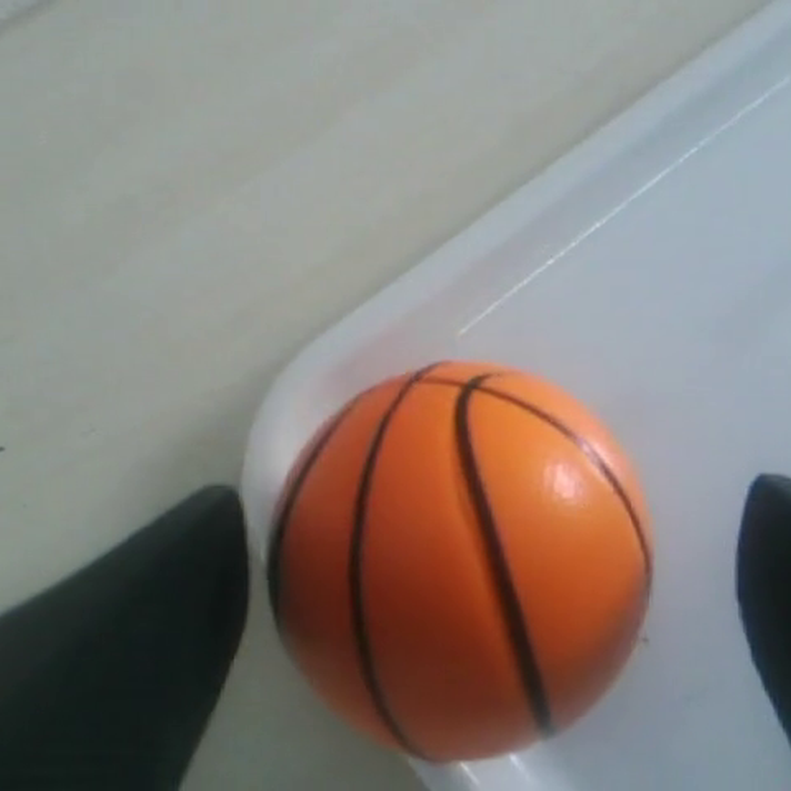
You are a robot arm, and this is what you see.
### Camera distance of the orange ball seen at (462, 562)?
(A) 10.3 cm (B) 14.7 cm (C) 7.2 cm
A

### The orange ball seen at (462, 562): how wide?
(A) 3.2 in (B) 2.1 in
B

